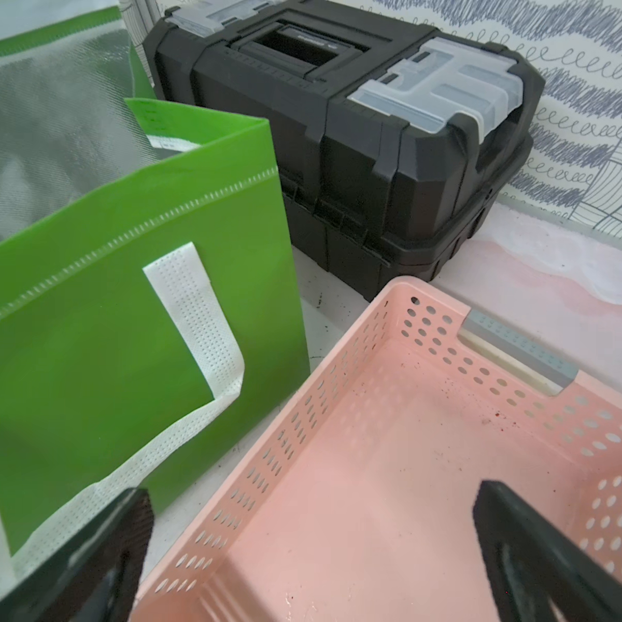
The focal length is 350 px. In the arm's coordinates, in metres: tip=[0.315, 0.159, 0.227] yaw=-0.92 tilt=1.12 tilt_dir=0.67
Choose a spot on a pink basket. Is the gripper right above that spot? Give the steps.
Pink basket: at (333, 532)
Spot straight below the gripper: (318, 558)
Offset right in the picture: about 0.012 m
Offset up in the picture: about 0.015 m
Picture right, in the arm's axes = (cos(yaw), sin(yaw)) = (cos(-0.92), sin(-0.92)) = (0.606, -0.796)
Picture up, in the arm's axes = (-sin(yaw), cos(yaw)) = (0.796, 0.606)
Move = offset right * picture right + offset up * picture up = 0.012 * (0.606, -0.796) + 0.015 * (0.796, 0.606) = (0.019, 0.000) m
Target = tip + move = (0.315, 0.159) + (0.019, 0.000) = (0.334, 0.159) m
Distance to move = sqrt(0.019^2 + 0.000^2) = 0.019 m
Lined up (within 0.02 m)? 0.019 < 0.02, so yes
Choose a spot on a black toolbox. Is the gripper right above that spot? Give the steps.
Black toolbox: at (398, 109)
Spot straight below the gripper: (318, 558)
Offset right in the picture: about 0.063 m
Offset up in the picture: about 0.250 m
Picture right, in the arm's axes = (cos(yaw), sin(yaw)) = (cos(-0.92), sin(-0.92)) = (0.606, -0.796)
Picture up, in the arm's axes = (-sin(yaw), cos(yaw)) = (0.796, 0.606)
Move = offset right * picture right + offset up * picture up = 0.063 * (0.606, -0.796) + 0.250 * (0.796, 0.606) = (0.237, 0.101) m
Target = tip + move = (0.315, 0.159) + (0.237, 0.101) = (0.552, 0.260) m
Distance to move = sqrt(0.237^2 + 0.101^2) = 0.258 m
Lined up (within 0.02 m)? 0.258 >= 0.02, so no
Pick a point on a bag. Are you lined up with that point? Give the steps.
Bag: at (46, 357)
Spot straight below the gripper: (318, 558)
Offset right in the picture: about -0.110 m
Offset up in the picture: about 0.051 m
Picture right, in the arm's axes = (cos(yaw), sin(yaw)) = (cos(-0.92), sin(-0.92)) = (0.606, -0.796)
Picture up, in the arm's axes = (-sin(yaw), cos(yaw)) = (0.796, 0.606)
Move = offset right * picture right + offset up * picture up = -0.110 * (0.606, -0.796) + 0.051 * (0.796, 0.606) = (-0.026, 0.118) m
Target = tip + move = (0.315, 0.159) + (-0.026, 0.118) = (0.289, 0.277) m
Distance to move = sqrt((-0.026)^2 + 0.118^2) = 0.121 m
Lined up (within 0.02 m)? 0.121 >= 0.02, so no
